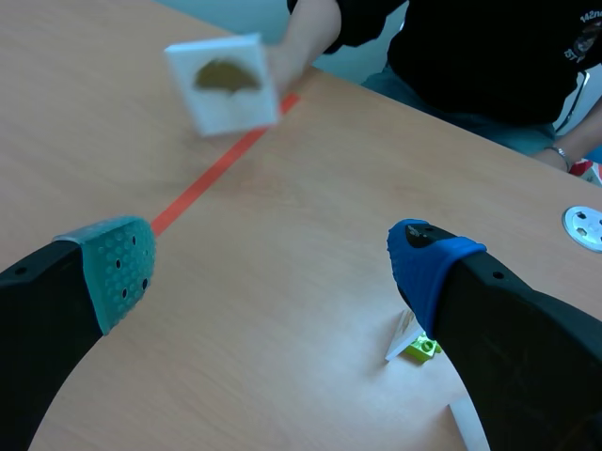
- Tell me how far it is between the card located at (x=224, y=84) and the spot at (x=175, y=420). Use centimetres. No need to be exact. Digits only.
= 33
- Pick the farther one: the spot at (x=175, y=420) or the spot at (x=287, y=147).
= spot at (x=287, y=147)
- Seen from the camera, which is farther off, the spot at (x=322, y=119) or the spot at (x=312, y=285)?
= spot at (x=322, y=119)
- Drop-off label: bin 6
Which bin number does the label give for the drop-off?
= Bin 6
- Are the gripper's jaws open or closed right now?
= Open
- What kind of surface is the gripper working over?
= It is working over a light wood-coloured tabletop.
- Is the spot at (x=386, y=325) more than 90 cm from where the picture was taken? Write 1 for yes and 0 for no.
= 0
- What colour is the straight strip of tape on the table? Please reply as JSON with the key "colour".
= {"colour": "red"}
